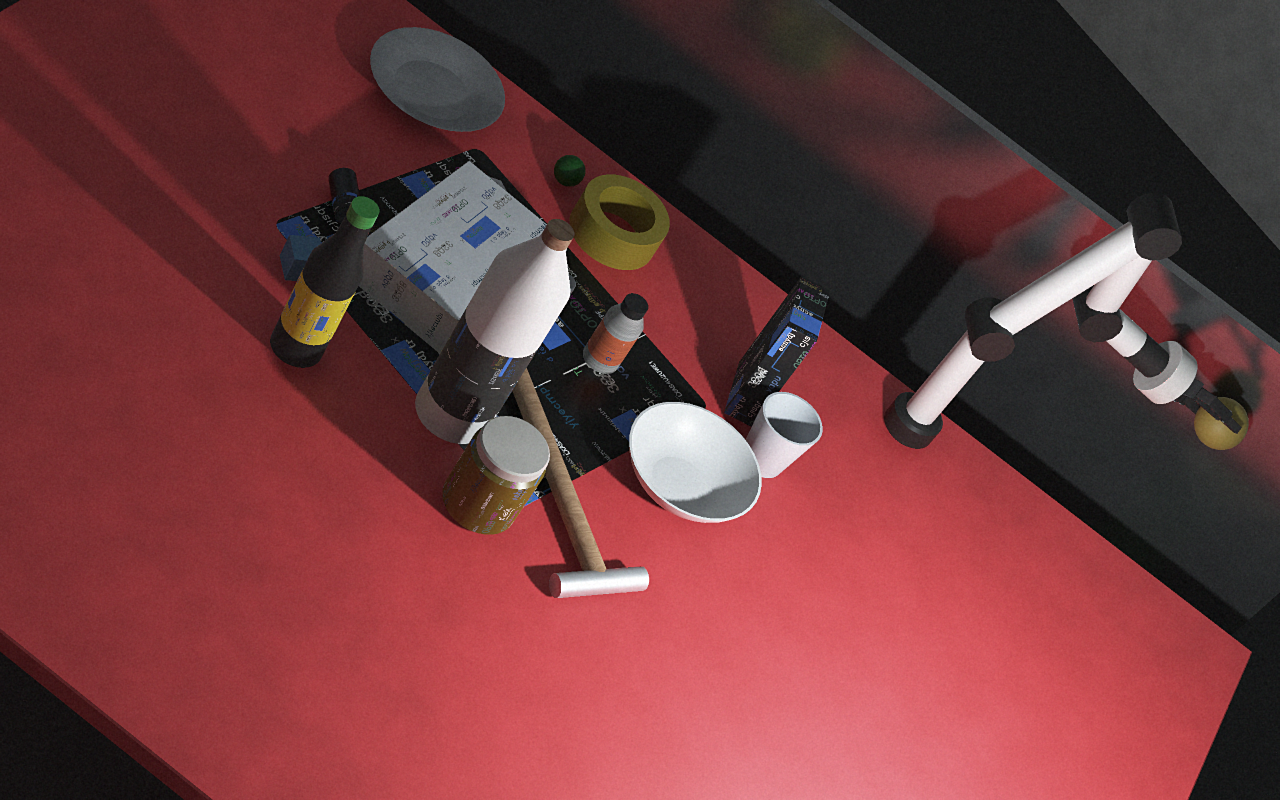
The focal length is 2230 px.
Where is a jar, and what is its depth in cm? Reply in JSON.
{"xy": [496, 475], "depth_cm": 232.0}
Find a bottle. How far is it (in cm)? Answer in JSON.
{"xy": [497, 335], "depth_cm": 232.6}
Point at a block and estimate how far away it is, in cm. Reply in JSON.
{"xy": [296, 255], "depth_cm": 247.6}
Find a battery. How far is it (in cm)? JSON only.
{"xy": [342, 191], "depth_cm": 257.9}
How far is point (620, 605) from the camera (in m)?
2.412
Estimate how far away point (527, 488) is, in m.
2.334
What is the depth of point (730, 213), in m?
3.038
